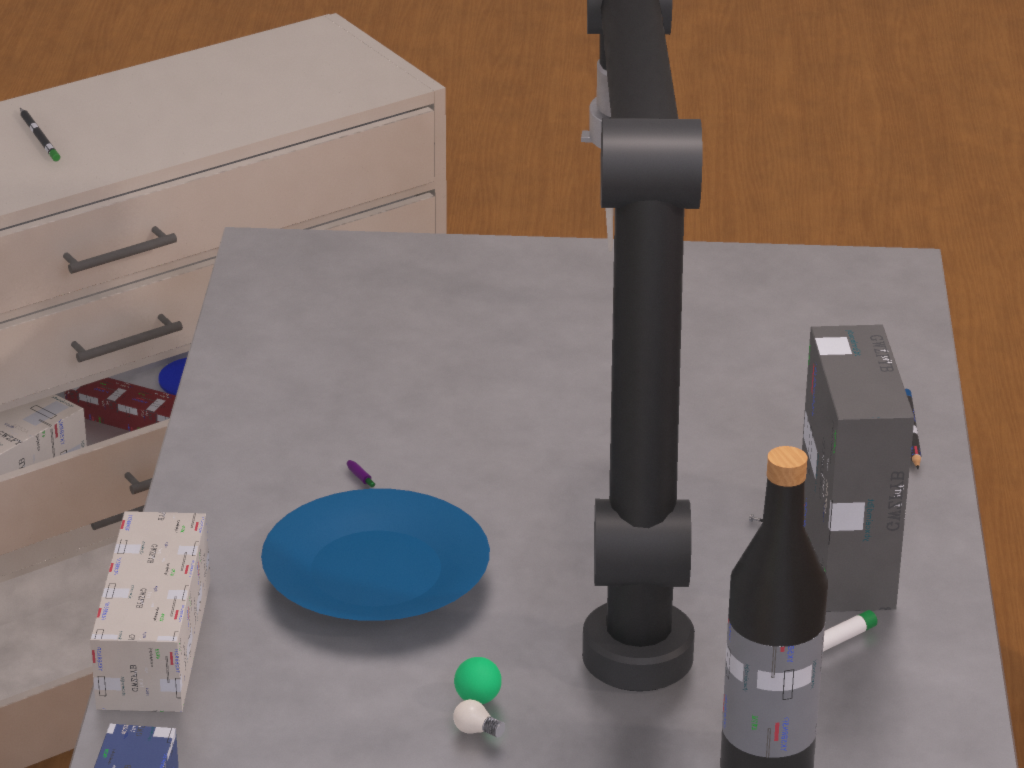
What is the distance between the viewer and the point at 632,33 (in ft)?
8.21

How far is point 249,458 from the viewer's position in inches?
106.51

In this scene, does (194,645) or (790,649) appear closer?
(790,649)

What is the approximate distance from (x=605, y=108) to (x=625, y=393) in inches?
19.84

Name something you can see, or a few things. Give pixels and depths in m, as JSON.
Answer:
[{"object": "box", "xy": [151, 612], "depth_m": 2.373}]

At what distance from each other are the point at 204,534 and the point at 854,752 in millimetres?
594

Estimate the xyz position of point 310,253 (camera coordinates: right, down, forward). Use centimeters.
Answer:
(-21.5, -13.9, 304.2)

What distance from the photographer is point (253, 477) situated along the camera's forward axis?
2.68m

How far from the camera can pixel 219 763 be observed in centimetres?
232.3

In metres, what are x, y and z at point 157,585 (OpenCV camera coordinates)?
(-0.298, 0.170, 2.406)

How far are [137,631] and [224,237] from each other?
0.81m

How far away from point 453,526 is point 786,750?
0.45 metres

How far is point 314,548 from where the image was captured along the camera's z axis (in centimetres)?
257.1

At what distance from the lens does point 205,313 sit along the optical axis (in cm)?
293.4

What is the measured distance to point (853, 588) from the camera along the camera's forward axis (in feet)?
8.17

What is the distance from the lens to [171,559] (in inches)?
95.98

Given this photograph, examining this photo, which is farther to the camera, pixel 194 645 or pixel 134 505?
pixel 134 505

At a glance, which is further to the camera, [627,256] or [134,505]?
[134,505]
